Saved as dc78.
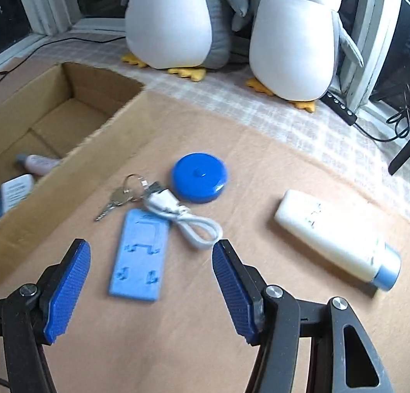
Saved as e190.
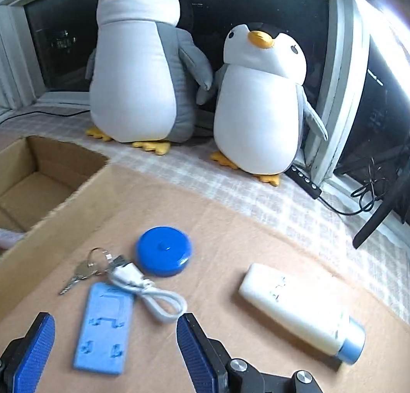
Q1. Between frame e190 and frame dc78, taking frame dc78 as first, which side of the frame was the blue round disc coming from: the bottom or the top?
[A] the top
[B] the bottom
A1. A

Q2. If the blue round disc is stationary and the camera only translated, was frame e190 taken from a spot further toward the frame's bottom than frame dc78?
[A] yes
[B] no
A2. B

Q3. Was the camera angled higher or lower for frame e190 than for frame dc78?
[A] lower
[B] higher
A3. B

